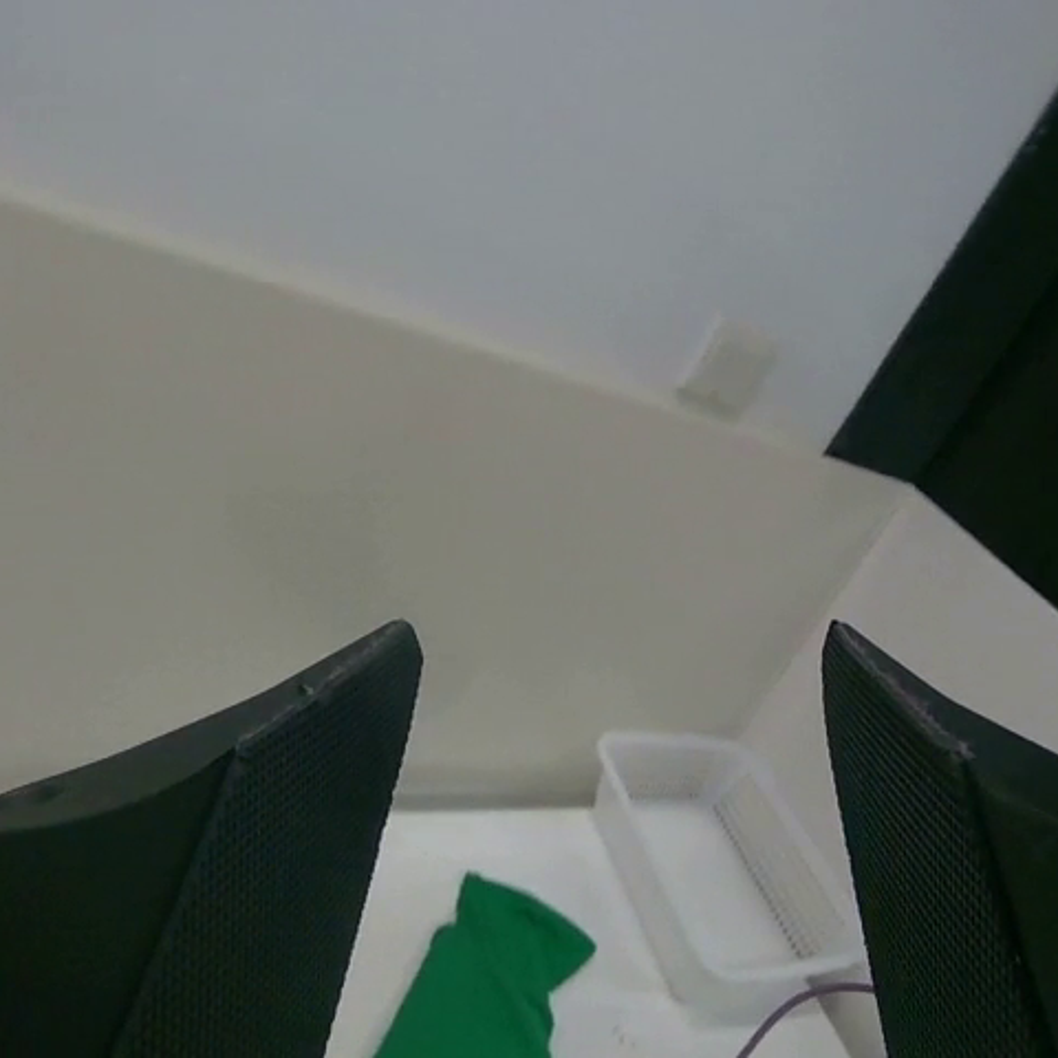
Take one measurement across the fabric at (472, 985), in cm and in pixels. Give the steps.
Real span ≈ 13.8 cm
Edges: (424, 962), (551, 1024)
Span in pixels = √((551 − 424)² + (1024 − 962)²) = 141 px
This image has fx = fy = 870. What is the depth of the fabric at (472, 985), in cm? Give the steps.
Distance = focal length × real span ÷ span in pixels = 870 × 13.8 ÷ 141 = 85.1 cm
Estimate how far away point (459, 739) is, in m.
0.98
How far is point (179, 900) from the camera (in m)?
0.08
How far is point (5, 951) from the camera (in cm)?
5.7
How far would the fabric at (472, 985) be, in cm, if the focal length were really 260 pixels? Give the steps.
Distance = focal length × real span ÷ span in pixels = 260 × 13.8 ÷ 141 = 25.4 cm
